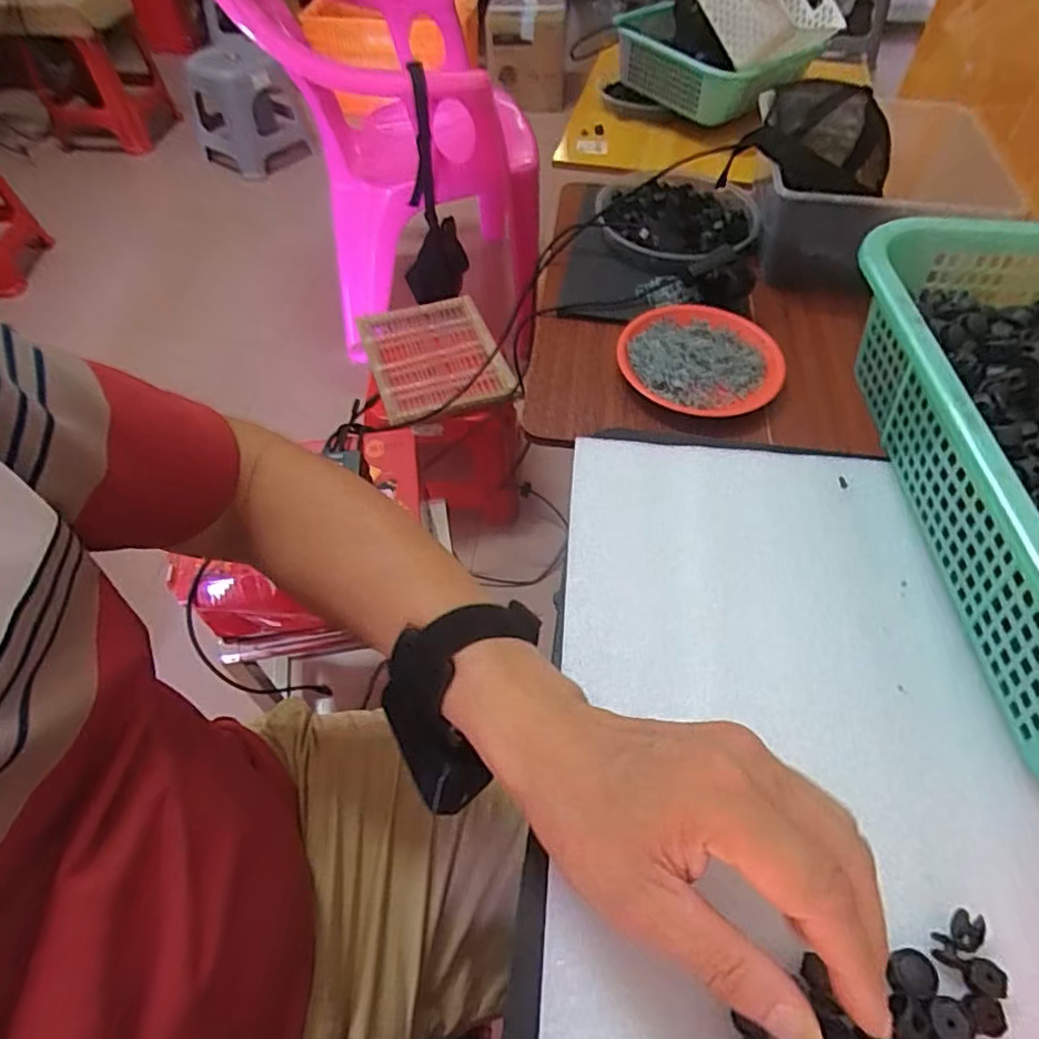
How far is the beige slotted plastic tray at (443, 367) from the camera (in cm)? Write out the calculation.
Edges: (371, 374), (496, 344)
Real size ≈ 23.0 cm
Size in the image = sqrt((496 - 371)^2 + (374 - 344)^2) = 129 px
Focal length ≈ 660 px
Depth = focal length * real size / size in the image = 660 * 23.0 / 129 = 117.7 cm
